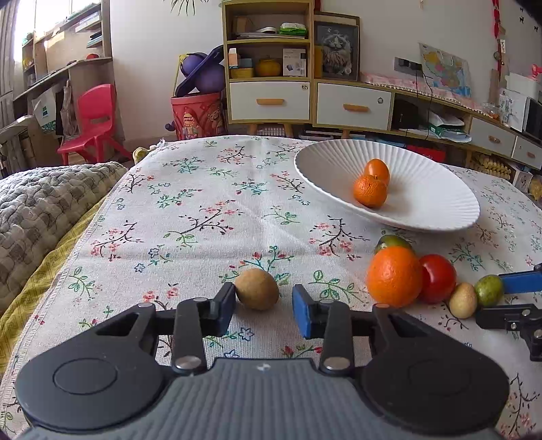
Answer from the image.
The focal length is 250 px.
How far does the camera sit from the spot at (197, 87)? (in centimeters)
105.6 cm.
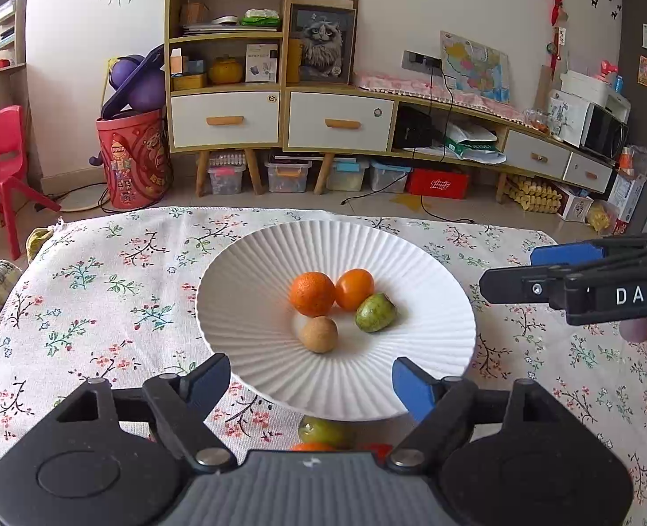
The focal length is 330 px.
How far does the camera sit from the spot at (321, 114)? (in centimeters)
103.8 cm.
